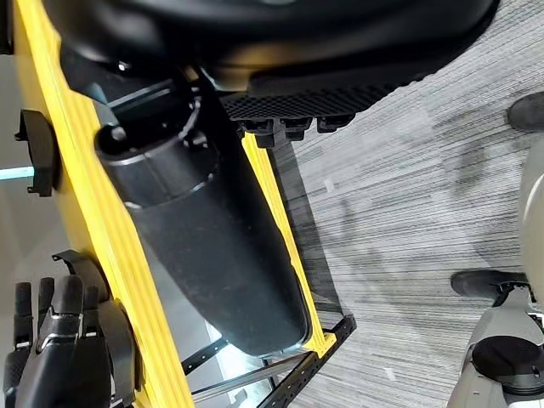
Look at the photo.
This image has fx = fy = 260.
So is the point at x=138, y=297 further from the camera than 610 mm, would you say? no
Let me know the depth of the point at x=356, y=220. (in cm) 74.6 cm
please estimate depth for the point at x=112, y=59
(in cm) 5.0 cm
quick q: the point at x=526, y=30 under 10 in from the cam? no
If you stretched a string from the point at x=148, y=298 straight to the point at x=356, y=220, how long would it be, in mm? 566 mm
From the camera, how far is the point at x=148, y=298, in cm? 46.5 cm
